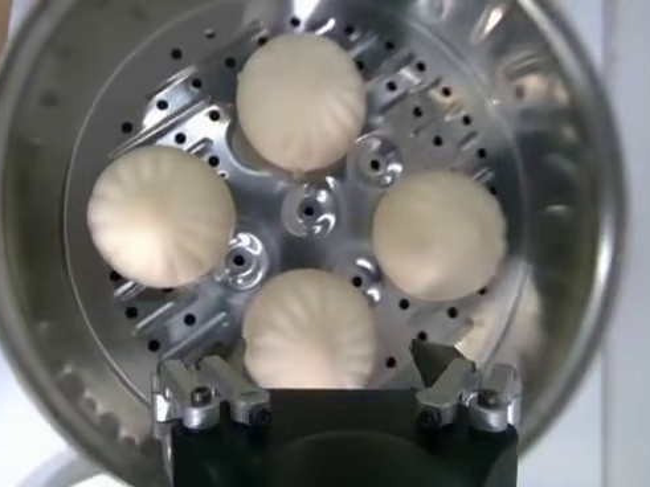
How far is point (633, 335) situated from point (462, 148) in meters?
0.293

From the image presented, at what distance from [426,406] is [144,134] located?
214 millimetres

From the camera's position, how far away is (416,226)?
0.746 feet

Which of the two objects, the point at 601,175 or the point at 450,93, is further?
the point at 450,93

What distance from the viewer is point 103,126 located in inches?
9.74

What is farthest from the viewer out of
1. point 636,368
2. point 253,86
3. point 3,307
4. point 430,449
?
point 636,368

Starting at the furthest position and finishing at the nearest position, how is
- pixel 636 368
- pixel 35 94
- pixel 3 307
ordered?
pixel 636 368 → pixel 35 94 → pixel 3 307

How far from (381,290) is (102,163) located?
0.594 feet

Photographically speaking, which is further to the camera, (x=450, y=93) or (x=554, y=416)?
(x=450, y=93)

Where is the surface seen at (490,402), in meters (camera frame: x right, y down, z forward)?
(0.057, 0.055, 0.152)

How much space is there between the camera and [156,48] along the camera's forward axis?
25.7cm

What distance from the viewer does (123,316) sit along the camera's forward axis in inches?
9.50

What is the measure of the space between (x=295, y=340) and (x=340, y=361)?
25 millimetres

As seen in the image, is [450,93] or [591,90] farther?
[450,93]

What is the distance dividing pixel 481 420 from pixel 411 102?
0.645 feet

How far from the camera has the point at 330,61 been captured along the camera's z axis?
0.229 meters

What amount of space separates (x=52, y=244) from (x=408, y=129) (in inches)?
8.50

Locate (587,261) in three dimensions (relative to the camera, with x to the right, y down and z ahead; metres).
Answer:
(0.126, 0.009, 0.213)

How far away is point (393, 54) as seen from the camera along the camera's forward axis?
27.8cm

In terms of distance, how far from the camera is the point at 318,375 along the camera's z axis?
0.215m

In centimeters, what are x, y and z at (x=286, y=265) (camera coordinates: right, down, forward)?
(-2.3, 1.3, 25.7)

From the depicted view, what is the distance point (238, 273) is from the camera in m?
0.252

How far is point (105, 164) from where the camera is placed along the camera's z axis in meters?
0.248
